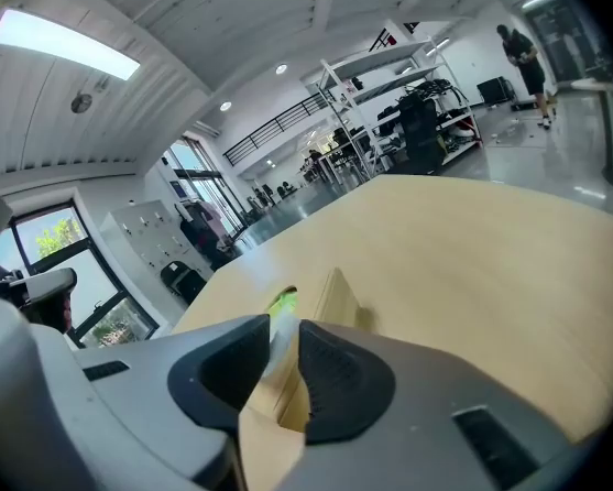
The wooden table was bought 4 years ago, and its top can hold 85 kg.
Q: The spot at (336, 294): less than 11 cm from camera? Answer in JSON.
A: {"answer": false}
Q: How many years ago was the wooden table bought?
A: The wooden table was bought 4 years ago.
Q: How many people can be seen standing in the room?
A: One person.
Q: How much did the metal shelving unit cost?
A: I can't tell the shelving unit's price from the photo.
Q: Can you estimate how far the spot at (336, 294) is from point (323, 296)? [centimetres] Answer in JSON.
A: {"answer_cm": 2.5}
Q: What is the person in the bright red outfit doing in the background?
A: The person's outfit is dark, not red.
